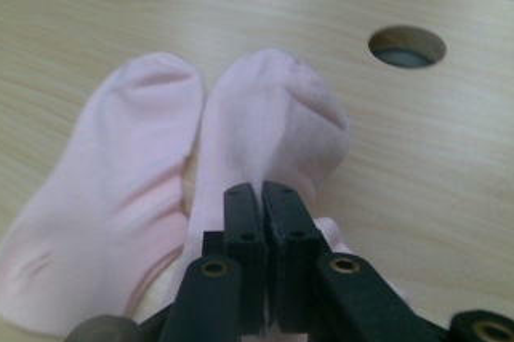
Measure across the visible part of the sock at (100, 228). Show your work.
Physical size ≈ 18.0 cm
Edge pixels: (36, 332), (197, 74)
Size in pixels = √((197 - 36)² + (332 - 74)²) = 304 px
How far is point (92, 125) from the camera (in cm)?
22.4
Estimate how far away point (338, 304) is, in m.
0.060
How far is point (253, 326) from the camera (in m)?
0.079
